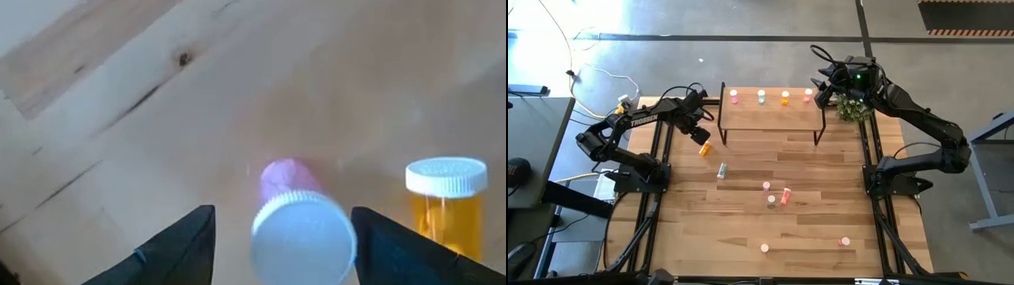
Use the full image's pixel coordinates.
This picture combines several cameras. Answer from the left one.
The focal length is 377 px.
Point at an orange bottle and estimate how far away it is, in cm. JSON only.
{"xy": [448, 209], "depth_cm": 14.0}
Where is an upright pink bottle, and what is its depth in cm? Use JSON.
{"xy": [302, 242], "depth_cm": 8.9}
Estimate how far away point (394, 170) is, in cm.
15.0
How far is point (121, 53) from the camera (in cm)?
14.4
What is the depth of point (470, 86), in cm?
14.3
